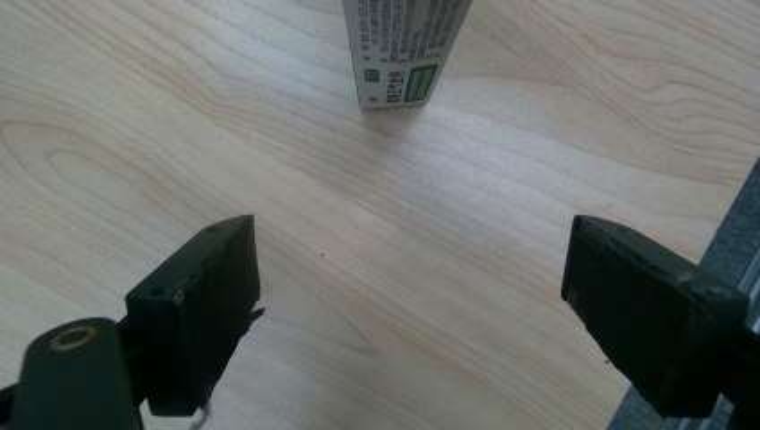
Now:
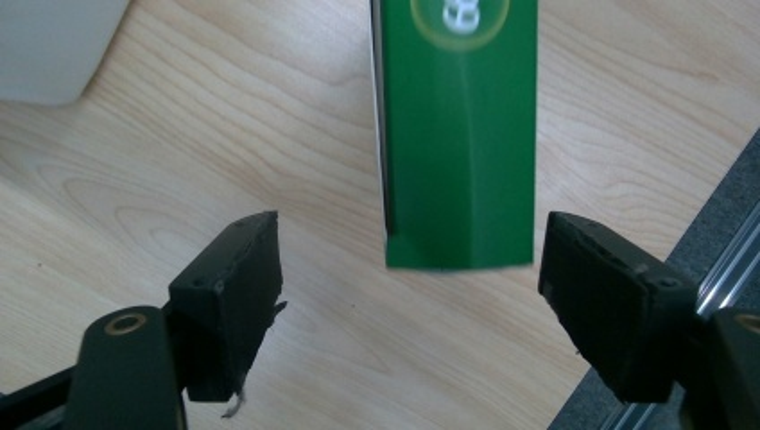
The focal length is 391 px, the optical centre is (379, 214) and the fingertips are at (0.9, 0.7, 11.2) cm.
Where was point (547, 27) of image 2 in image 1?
out of view
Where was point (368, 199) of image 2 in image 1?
[343, 108]
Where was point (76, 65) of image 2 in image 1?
out of view
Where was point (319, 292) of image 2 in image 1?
[275, 236]
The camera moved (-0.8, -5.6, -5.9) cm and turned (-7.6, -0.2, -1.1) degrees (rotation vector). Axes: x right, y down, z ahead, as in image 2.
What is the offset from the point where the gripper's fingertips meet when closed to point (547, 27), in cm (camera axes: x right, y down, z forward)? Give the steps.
Same point in image 1: out of view, so can't triangulate
Depth by eye ≈ 20.0 cm
Right of the camera ≈ 8.7 cm
Down from the camera ≈ -9.7 cm
Offset = (right, down, depth) − fingertips = (8.7, -9.7, 20.0) − (0.9, 0.7, 11.2) = (7.8, -10.4, 8.8) cm
Between the fingers? no
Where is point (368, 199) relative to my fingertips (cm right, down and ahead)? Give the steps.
Same point in image 1: (343, 108)
Lens distortion: small
With the camera's turn undone = (343, 108) rotated by (7.6, 0.2, 1.1) degrees = (345, 49)
Disparity in y = 49 − 199 = -150 px
Pixels from centre = 49 − 214 = -165 px
Depth = (focal length × move down − pixels from centre × move ahead) ÷ disparity = (391 × (-5.6) − (-165) × (-5.9)) ÷ (-150) = (-2189.6 − 973.5) ÷ (-150) = -3163.1 ÷ (-150) = 21.1 cm
Right of the camera = (x − centre x) × depth ÷ focal length = (368 − 379) × 21.1 ÷ 391 = -0.6 cm
Down from the camera = (y − centre y) × depth ÷ focal length = (199 − 214) × 21.1 ÷ 391 = -0.8 cm
Offset = (right, down, depth) − fingertips = (-0.6, -0.8, 21.1) − (0.9, 0.7, 11.2) = (-1.5, -1.5, 9.9) cm
Between the fingers? no
